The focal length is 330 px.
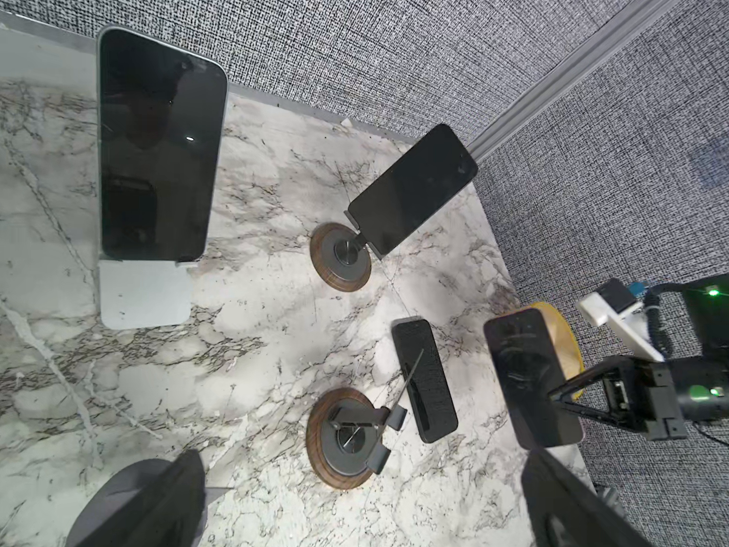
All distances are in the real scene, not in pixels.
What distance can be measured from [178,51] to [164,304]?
0.620ft

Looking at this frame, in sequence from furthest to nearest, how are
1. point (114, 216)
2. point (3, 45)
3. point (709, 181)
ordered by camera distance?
point (709, 181) → point (3, 45) → point (114, 216)

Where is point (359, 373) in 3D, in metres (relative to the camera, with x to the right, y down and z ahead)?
(-0.005, 0.112, 0.395)

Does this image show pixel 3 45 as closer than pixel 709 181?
Yes

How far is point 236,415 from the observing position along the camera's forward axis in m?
0.300

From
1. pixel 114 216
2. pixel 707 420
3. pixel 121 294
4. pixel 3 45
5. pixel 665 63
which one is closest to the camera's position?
pixel 114 216

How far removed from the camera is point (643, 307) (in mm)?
357

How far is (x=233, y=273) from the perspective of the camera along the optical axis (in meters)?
0.348

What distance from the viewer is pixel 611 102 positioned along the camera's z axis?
622 mm

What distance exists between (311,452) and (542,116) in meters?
0.745

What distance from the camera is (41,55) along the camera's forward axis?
313 mm

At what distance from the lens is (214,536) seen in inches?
10.20

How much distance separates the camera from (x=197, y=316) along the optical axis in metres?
0.312

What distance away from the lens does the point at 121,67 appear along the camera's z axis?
7.50 inches

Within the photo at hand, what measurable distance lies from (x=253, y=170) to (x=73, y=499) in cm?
33.0

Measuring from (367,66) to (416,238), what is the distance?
26.7 cm

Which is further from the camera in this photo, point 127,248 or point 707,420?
point 707,420

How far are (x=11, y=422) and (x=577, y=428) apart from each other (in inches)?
19.71

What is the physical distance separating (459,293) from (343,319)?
24.7 centimetres

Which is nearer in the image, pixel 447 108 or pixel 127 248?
pixel 127 248

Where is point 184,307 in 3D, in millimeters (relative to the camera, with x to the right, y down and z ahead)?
(-165, 30, 302)

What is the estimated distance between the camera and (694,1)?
0.540 metres

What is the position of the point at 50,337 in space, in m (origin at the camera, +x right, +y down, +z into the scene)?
(-0.235, 0.045, 0.244)
